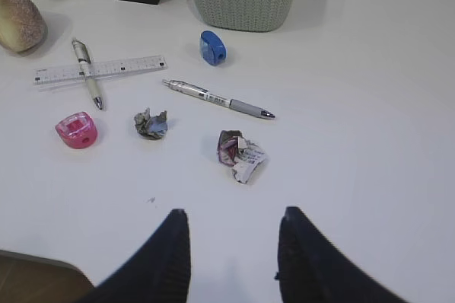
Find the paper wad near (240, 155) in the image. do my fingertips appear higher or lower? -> Lower.
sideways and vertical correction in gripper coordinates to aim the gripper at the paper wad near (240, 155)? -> 0.5 inches right; 4.1 inches down.
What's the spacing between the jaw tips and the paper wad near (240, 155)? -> About 10.7 inches.
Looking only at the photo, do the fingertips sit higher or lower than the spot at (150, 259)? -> Higher.
